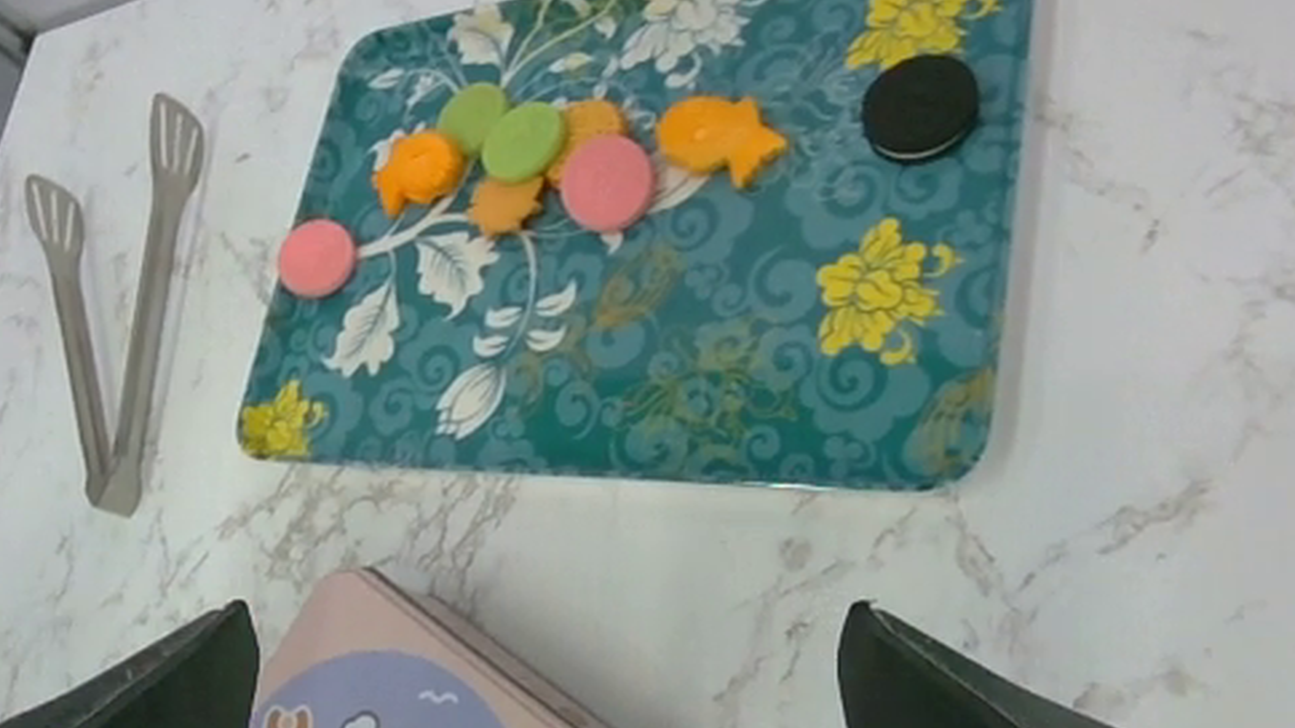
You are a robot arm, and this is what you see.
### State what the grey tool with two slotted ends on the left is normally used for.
Picking up food

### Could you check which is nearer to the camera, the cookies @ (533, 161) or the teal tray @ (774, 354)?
The teal tray

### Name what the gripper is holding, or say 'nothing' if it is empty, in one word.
Nothing

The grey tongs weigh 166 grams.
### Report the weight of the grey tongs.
166 grams

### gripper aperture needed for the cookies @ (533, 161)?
0.043 m

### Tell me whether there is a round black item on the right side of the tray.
Yes, there is a round black item on the right side of the tray.

